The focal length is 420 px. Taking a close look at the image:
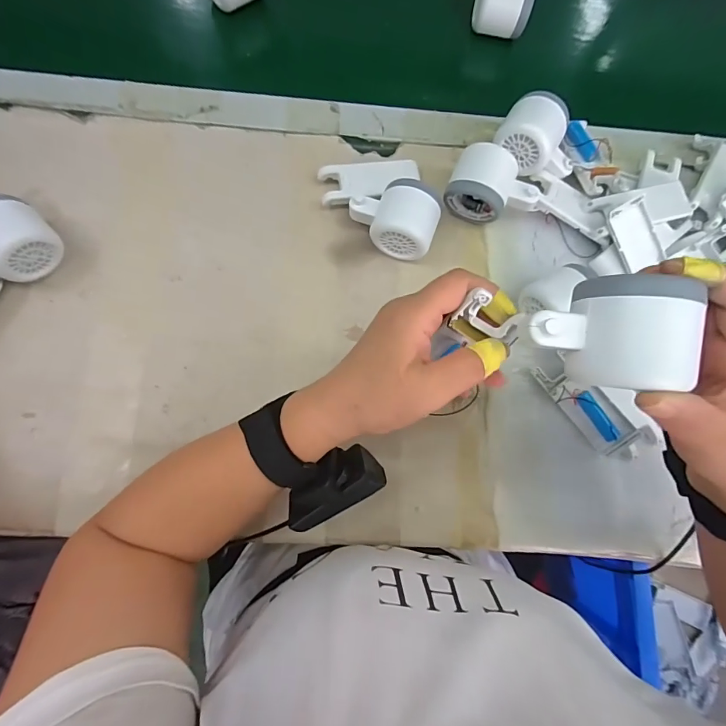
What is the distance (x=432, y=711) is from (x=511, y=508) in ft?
0.743

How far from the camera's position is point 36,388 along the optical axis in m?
0.384

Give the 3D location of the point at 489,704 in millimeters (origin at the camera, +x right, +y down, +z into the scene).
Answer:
(61, 165, 205)

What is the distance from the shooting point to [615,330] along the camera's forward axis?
210 millimetres

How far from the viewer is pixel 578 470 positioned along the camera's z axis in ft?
1.302

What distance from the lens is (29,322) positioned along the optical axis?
39.5cm

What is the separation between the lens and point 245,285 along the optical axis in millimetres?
417

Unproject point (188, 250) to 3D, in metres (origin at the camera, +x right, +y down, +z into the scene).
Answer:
(-0.170, -0.110, 0.414)

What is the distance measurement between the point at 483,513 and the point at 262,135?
0.432 metres

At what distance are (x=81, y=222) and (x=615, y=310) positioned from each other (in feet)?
1.511

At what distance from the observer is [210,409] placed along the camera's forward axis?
38.7cm

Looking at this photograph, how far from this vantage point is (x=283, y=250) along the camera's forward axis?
428 millimetres

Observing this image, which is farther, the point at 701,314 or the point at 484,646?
the point at 484,646

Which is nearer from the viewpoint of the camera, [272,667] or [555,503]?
[272,667]

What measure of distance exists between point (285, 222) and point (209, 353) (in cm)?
15.3

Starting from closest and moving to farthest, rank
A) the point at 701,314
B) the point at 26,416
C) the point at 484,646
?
the point at 701,314
the point at 484,646
the point at 26,416

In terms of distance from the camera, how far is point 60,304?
39.7 centimetres

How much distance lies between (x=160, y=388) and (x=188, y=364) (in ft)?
0.108

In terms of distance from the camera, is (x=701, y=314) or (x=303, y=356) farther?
(x=303, y=356)

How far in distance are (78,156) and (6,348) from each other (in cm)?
19.7

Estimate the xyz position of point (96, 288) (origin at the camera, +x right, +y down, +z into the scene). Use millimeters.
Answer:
(-253, -71, 403)

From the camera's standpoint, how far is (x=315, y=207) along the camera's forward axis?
1.421 feet

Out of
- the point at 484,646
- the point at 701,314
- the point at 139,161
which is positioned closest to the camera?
the point at 701,314
